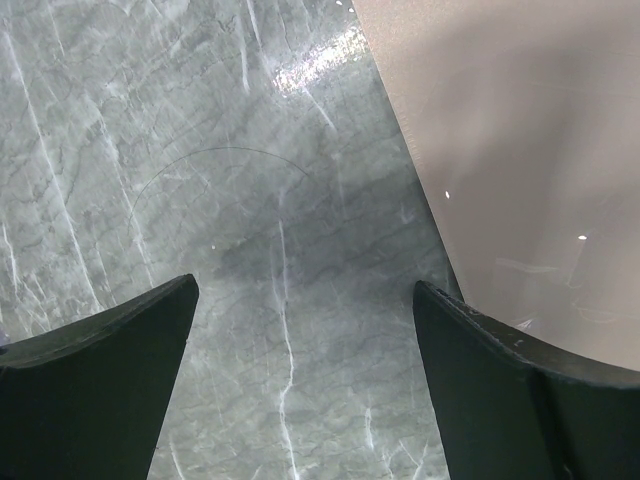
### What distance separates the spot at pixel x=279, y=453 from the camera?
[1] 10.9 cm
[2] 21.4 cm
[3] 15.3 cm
2

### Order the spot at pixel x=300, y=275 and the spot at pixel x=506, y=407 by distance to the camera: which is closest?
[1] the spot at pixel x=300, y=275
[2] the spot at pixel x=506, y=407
2

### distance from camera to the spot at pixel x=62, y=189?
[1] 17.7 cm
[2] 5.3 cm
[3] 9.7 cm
1

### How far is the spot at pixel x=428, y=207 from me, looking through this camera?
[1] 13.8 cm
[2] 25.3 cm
1

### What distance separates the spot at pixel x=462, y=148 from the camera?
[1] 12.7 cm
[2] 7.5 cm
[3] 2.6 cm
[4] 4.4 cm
1

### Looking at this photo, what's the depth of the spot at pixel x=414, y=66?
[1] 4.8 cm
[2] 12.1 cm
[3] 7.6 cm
2

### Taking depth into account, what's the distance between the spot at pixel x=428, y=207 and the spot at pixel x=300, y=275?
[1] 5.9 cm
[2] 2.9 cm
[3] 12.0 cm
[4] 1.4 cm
1

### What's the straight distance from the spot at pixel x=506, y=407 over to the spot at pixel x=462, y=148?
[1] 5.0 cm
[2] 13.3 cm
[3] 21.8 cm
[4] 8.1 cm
4

